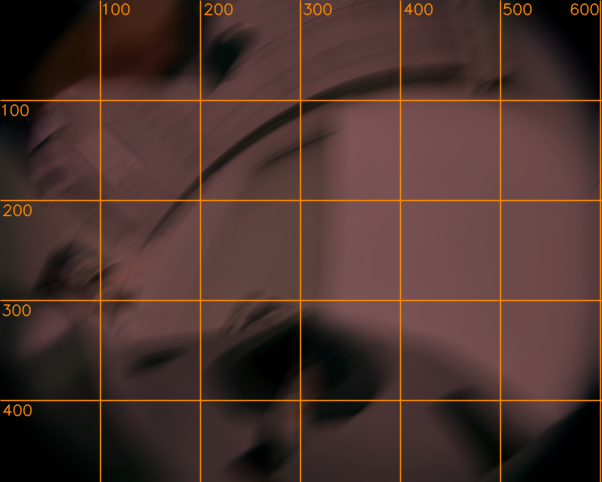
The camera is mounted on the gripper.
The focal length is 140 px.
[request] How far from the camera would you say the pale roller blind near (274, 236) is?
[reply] about 615 mm
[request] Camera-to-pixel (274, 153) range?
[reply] about 1197 mm
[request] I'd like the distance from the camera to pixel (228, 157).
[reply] about 1426 mm
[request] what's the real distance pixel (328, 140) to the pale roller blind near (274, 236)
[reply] about 867 mm
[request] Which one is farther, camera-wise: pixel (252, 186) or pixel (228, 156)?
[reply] pixel (228, 156)
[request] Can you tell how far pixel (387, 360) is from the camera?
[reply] about 45 mm
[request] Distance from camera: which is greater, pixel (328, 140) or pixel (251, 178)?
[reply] pixel (251, 178)
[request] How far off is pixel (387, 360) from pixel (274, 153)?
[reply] about 1477 mm
